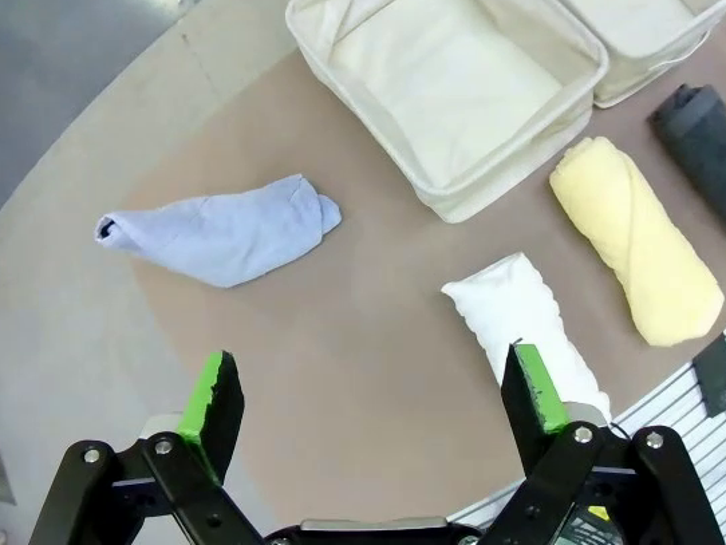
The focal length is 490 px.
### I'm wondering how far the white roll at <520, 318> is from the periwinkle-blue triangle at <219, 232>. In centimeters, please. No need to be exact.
Around 32 centimeters, point to point.

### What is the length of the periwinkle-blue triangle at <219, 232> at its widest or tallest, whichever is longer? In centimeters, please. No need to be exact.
I'd guess 22 centimeters.

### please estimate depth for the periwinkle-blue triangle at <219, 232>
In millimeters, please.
That's 491 millimeters.

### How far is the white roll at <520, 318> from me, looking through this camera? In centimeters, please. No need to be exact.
About 44 centimeters from the camera.

